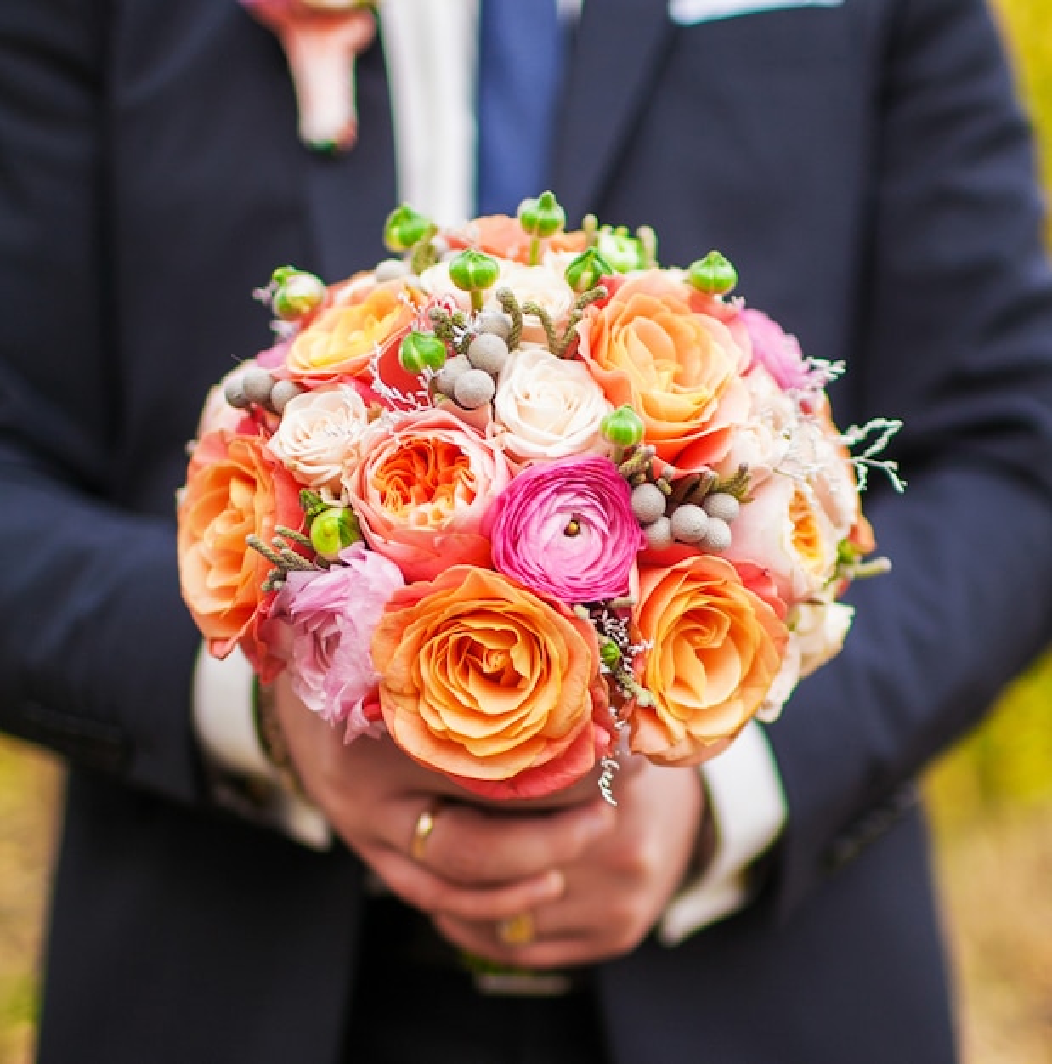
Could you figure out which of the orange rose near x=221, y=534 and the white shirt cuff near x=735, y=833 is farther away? white shirt cuff
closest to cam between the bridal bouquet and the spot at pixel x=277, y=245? bridal bouquet
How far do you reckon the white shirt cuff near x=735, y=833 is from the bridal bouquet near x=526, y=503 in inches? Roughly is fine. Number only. 9
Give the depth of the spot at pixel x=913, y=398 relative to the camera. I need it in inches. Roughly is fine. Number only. 31
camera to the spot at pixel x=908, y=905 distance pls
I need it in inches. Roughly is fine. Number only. 31
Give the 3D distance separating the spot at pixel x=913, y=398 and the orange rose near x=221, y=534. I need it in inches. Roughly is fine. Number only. 14
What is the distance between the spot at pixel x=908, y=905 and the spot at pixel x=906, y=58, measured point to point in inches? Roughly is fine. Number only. 15
